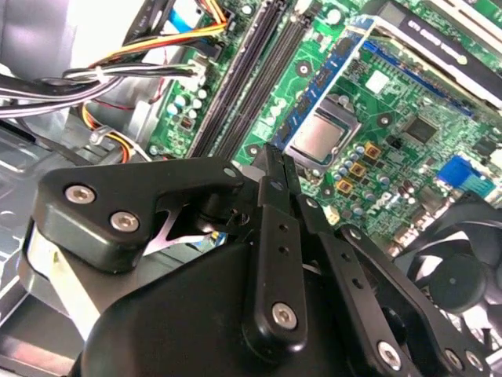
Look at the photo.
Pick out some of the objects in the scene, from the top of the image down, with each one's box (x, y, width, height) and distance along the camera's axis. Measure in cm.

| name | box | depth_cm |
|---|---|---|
| green motherboard | [149, 0, 353, 254] | 25.9 |
| black cooling fan | [395, 192, 107, 144] | 19.3 |

